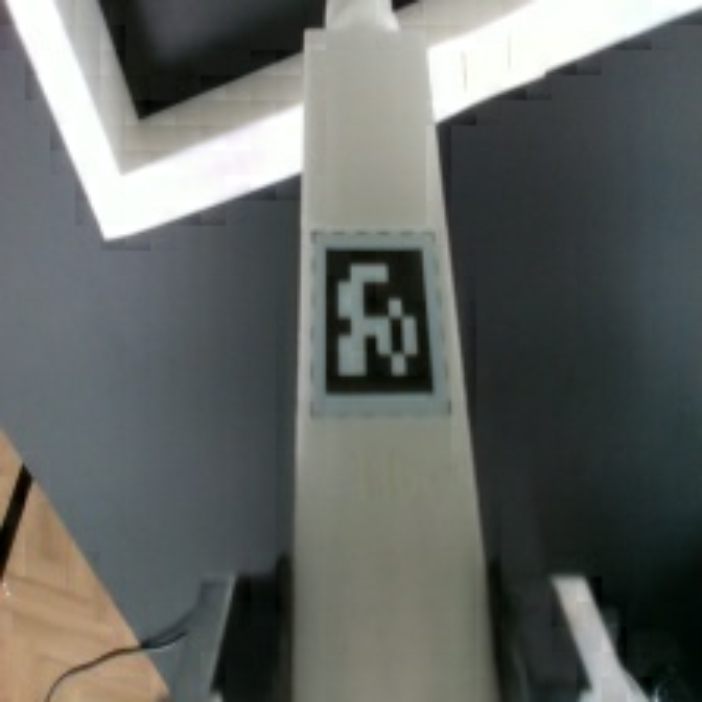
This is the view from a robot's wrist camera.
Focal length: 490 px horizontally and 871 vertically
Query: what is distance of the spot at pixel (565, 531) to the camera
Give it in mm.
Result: 428 millimeters
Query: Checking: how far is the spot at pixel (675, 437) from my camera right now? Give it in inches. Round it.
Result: 15 inches
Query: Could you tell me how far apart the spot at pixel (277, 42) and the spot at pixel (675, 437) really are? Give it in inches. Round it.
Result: 13 inches
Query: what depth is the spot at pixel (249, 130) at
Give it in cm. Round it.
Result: 24 centimeters
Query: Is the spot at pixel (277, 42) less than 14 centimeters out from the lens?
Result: no
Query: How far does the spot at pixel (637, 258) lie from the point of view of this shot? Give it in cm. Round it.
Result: 31 centimeters
